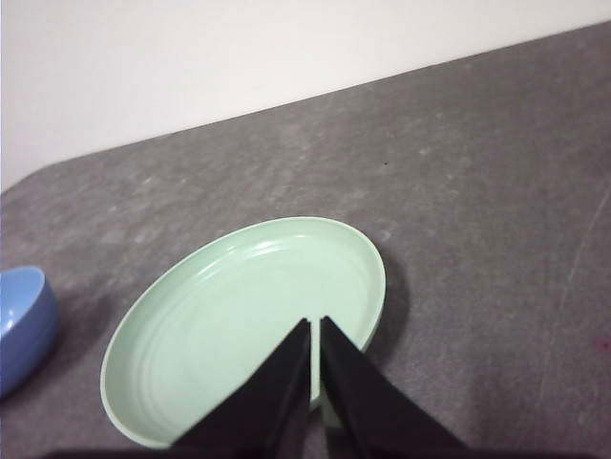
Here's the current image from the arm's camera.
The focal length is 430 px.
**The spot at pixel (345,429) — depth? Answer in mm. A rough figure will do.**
83 mm

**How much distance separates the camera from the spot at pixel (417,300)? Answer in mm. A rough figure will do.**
283 mm

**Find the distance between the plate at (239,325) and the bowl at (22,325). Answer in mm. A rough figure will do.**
160 mm

